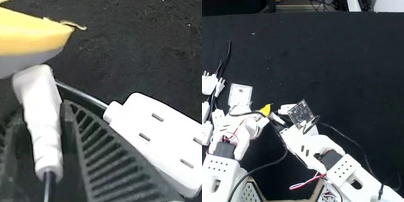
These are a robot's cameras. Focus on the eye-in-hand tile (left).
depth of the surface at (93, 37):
0.216 meters
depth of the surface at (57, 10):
0.227 meters
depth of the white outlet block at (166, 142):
0.167 meters
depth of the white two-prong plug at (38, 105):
0.119 meters
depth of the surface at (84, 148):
0.105 meters
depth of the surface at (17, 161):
0.104 meters
